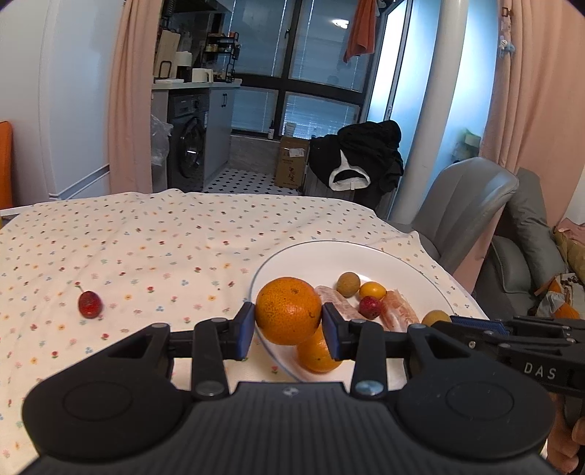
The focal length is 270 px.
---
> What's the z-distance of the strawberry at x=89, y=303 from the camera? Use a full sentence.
The z-distance from the camera to the strawberry at x=89, y=303 is 20 centimeters.
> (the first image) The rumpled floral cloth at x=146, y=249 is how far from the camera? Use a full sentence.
The picture puts the rumpled floral cloth at x=146, y=249 at a depth of 31 centimeters.
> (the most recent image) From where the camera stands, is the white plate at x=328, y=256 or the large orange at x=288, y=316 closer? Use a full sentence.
Between the white plate at x=328, y=256 and the large orange at x=288, y=316, the one more in the foreground is the large orange.
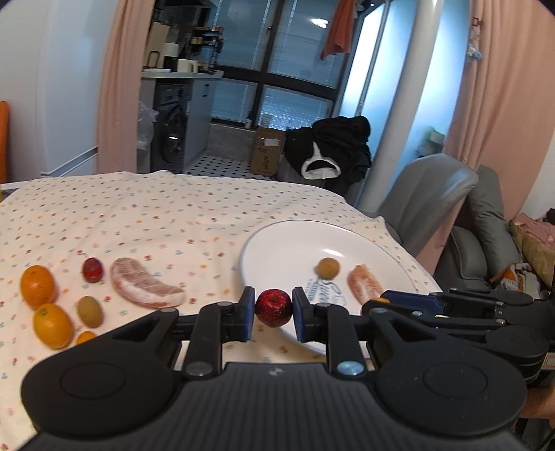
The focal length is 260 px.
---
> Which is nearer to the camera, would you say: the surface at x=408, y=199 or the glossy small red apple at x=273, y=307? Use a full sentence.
When the surface at x=408, y=199 and the glossy small red apple at x=273, y=307 are compared by distance to the camera, the closer is the glossy small red apple at x=273, y=307.
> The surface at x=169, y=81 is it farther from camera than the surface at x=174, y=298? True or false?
true
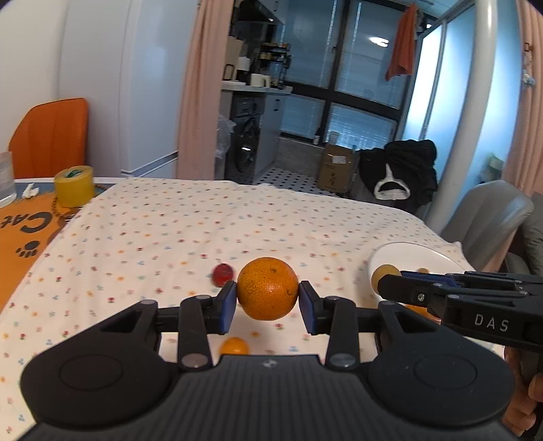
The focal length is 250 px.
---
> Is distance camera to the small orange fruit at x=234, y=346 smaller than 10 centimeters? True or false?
false
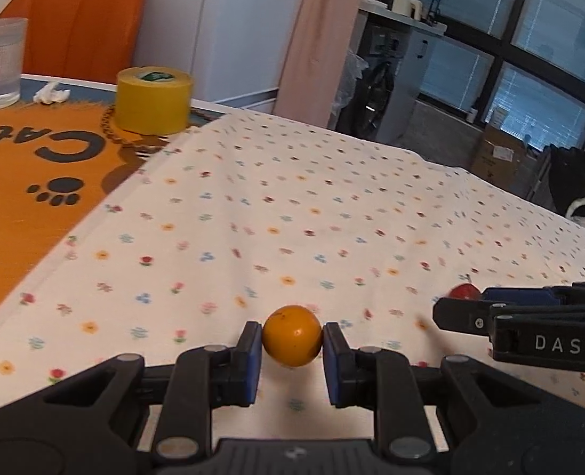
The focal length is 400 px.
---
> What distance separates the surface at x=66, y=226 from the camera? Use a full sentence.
Seen from the camera, the surface at x=66, y=226 lies at a depth of 23 centimeters.
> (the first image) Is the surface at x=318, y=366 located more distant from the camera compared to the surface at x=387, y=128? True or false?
false
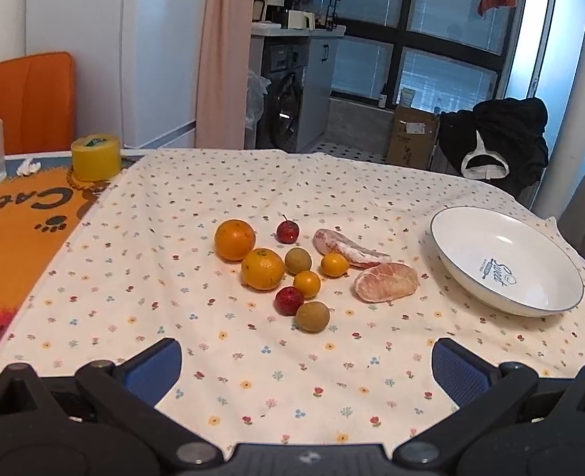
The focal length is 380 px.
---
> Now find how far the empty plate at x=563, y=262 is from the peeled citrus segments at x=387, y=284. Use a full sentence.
The peeled citrus segments at x=387, y=284 and the empty plate at x=563, y=262 sit about 26 centimeters from each other.
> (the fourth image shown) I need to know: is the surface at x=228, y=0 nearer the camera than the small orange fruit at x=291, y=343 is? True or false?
false
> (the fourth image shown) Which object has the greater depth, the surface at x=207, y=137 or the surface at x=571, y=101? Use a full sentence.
Comparing the surface at x=571, y=101 and the surface at x=207, y=137, the more distant object is the surface at x=571, y=101.
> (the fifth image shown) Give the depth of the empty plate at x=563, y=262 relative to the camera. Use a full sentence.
The camera's distance to the empty plate at x=563, y=262 comes out to 40 centimeters.
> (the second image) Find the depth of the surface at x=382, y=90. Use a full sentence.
The depth of the surface at x=382, y=90 is 136 centimeters.
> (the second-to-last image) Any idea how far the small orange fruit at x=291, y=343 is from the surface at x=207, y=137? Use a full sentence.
The Euclidean distance from the small orange fruit at x=291, y=343 to the surface at x=207, y=137 measures 23 centimeters.
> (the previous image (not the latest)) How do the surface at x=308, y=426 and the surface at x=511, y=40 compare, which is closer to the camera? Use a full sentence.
Looking at the surface at x=308, y=426 and the surface at x=511, y=40, the camera sits closer to the surface at x=308, y=426.
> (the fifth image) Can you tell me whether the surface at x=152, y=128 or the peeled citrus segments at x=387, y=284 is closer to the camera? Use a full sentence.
Looking at the surface at x=152, y=128 and the peeled citrus segments at x=387, y=284, the camera sits closer to the peeled citrus segments at x=387, y=284.
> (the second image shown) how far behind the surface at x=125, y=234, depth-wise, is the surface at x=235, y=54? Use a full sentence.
Depth-wise, the surface at x=235, y=54 exceeds the surface at x=125, y=234 by 195 centimeters.
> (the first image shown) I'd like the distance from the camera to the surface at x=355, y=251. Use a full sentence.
Along the camera's viewing axis, the surface at x=355, y=251 is 31 centimeters out.
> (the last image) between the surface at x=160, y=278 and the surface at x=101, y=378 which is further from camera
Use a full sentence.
Ranking the surface at x=160, y=278 and the surface at x=101, y=378 by depth, the farther comes out as the surface at x=160, y=278.
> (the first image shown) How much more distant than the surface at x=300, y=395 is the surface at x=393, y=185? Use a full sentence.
Measured from the camera, the surface at x=393, y=185 sits behind the surface at x=300, y=395 by 104 centimeters.
